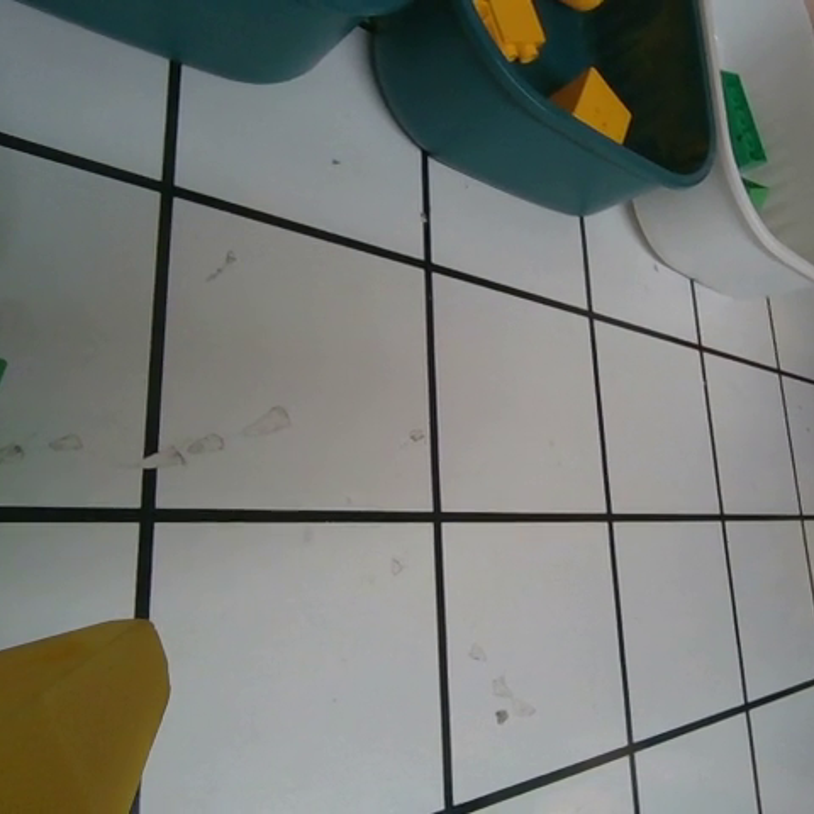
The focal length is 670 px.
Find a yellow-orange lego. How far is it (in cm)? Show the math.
Location: (587, 97)
Edges: (571, 83), (628, 122)
Span in the image = √((628 - 571)² + (122 - 83)²) = 69 px
Actual span ≈ 3.4 cm
Distance = focal length × actual span / span in the image = 670 × 3.4 / 69 = 33.0 cm
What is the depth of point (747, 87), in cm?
47.5
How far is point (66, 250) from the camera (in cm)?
18.4
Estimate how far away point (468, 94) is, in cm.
23.6
